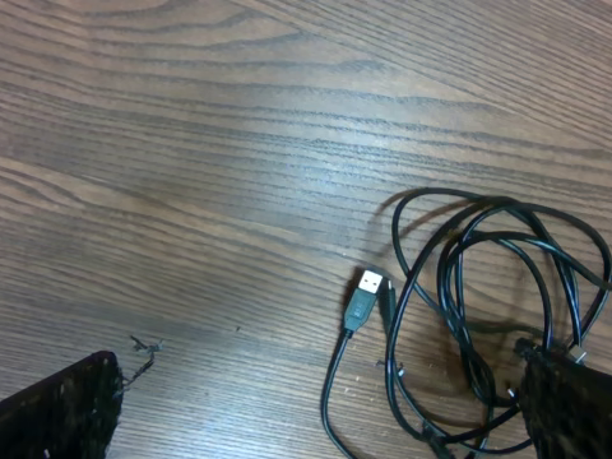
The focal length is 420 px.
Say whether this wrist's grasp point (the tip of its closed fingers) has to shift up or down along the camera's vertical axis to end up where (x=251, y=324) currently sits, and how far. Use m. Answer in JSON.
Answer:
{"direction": "down", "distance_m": 0.027}

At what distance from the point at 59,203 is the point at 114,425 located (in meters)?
0.186

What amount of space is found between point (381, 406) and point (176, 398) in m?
0.138

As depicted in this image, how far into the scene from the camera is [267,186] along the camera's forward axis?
0.258 metres

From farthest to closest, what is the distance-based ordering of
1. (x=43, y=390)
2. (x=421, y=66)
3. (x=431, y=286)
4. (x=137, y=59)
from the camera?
(x=431, y=286) > (x=421, y=66) > (x=137, y=59) > (x=43, y=390)

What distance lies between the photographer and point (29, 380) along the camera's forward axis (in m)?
0.253

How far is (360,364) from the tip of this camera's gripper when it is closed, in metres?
0.198

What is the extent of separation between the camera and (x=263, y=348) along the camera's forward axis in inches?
10.65

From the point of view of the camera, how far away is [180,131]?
24.7 cm

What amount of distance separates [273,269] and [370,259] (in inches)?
2.52

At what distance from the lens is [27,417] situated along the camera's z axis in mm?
69

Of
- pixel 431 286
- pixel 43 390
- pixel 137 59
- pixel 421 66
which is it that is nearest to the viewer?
pixel 43 390

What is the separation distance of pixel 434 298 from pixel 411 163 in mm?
95

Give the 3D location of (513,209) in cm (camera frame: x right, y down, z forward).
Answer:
(14.5, -1.4, 28.1)

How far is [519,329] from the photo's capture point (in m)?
0.295

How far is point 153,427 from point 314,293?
0.435 ft

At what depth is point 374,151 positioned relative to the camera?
0.264m

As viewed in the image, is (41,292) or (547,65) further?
(547,65)

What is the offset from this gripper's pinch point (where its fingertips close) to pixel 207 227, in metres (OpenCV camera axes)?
(-0.064, -0.035, 0.161)

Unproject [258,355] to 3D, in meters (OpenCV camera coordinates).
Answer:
(-0.031, 0.081, 0.270)

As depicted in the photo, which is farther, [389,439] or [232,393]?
[389,439]

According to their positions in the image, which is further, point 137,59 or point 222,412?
point 222,412

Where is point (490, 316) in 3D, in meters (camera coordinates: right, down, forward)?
(0.133, 0.063, 0.291)

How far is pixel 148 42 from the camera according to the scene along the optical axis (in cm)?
23.9

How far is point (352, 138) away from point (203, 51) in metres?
0.102

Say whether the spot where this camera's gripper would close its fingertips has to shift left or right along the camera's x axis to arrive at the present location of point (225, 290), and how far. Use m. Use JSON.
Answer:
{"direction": "left", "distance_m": 0.054}

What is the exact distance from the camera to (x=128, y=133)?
24.4 cm
